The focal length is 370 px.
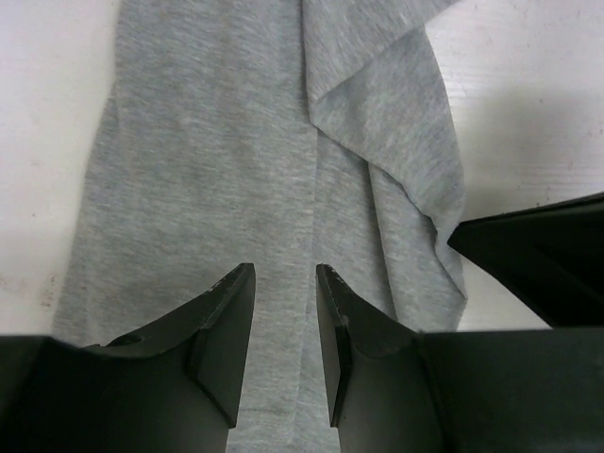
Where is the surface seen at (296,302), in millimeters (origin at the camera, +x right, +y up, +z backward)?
(1, -39, -201)

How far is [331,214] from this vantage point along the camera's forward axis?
192 mm

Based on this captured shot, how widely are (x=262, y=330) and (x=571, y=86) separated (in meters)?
0.224

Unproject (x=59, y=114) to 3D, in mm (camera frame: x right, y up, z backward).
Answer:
(-114, 57, -176)

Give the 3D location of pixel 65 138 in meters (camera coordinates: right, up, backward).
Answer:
(-0.112, 0.046, -0.178)

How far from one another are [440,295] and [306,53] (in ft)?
0.482

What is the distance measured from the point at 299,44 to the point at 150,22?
7.3 centimetres

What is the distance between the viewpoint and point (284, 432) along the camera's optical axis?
0.210m

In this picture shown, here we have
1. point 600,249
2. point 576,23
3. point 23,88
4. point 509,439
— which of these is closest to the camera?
point 509,439

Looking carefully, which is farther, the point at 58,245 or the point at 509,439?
the point at 58,245

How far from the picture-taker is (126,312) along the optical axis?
19.1cm

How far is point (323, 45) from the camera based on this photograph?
0.573 ft

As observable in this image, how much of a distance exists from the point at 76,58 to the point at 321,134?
123mm

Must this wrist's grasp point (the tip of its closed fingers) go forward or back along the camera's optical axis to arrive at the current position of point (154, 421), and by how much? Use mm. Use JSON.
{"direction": "back", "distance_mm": 91}

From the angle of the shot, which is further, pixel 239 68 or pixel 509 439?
pixel 239 68

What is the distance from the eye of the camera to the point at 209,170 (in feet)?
0.618

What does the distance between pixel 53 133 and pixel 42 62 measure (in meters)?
0.033

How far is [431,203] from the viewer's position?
0.643 feet

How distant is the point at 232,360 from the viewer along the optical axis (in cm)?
11.0

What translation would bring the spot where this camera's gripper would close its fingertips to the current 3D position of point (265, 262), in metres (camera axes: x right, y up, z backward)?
(-0.011, 0.000, -0.047)

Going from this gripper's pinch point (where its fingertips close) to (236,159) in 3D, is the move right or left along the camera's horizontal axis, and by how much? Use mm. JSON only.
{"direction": "left", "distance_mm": 25}

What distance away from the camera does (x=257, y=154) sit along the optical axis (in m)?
0.189

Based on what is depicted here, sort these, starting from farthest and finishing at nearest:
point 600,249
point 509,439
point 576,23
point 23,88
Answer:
point 576,23
point 23,88
point 600,249
point 509,439

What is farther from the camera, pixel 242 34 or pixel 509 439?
pixel 242 34

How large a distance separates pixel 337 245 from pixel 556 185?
138mm

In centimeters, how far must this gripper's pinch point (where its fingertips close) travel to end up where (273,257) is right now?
4.8

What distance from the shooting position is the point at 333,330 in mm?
91
